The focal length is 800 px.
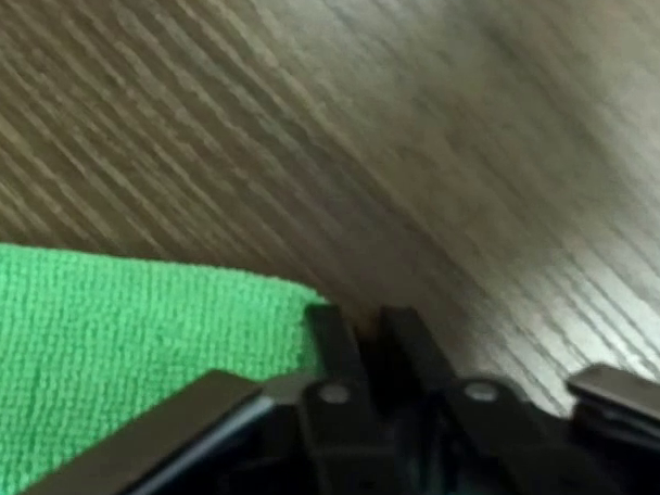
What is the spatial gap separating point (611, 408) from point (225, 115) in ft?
0.315

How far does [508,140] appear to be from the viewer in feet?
0.584

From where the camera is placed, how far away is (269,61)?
0.172 meters

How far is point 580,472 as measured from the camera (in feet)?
0.330

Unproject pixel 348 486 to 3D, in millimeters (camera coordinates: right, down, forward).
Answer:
(2, 28, 94)

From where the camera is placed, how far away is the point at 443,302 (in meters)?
0.180

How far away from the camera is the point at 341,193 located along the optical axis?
0.176 m

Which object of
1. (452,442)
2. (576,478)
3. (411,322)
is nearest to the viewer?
(576,478)

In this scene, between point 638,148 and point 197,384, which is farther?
point 638,148

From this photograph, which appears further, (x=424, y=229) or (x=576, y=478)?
(x=424, y=229)

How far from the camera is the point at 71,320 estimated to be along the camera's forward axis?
163 mm

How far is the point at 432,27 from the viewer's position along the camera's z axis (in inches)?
6.86

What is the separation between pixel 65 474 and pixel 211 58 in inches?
3.94

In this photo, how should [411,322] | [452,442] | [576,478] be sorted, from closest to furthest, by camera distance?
1. [576,478]
2. [452,442]
3. [411,322]

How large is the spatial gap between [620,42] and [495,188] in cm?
3.9

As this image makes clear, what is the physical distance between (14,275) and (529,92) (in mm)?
116

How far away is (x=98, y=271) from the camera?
16.7 centimetres

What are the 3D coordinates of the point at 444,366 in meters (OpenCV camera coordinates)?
(0.020, 0.021, 0.143)

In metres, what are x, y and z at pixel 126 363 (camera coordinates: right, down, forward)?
(-0.043, 0.024, 0.164)

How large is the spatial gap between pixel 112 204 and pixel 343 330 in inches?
2.34

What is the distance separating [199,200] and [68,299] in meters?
0.035

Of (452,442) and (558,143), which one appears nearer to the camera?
(452,442)

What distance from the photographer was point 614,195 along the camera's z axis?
181 mm
